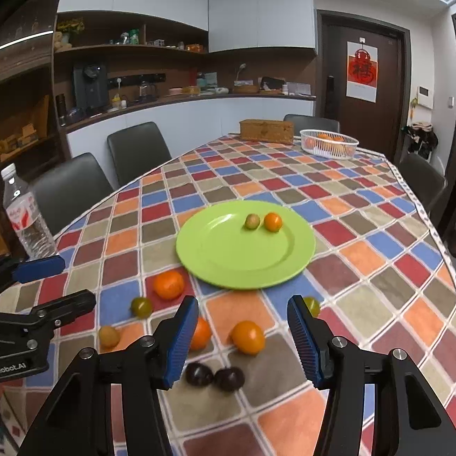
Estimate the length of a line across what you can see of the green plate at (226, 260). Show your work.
True size: about 21.5 cm
Edges: (175, 242), (315, 247)
Apparent size = sqrt((315 - 175)^2 + (247 - 242)^2) = 140 px
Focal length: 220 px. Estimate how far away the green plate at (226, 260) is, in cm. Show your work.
Depth = focal length * true size / apparent size = 220 * 21.5 / 140 = 33.8 cm
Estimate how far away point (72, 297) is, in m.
0.114
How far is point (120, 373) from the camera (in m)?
0.061
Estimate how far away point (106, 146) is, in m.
0.893
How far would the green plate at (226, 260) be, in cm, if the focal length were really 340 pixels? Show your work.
Depth = focal length * true size / apparent size = 340 * 21.5 / 140 = 52.2 cm
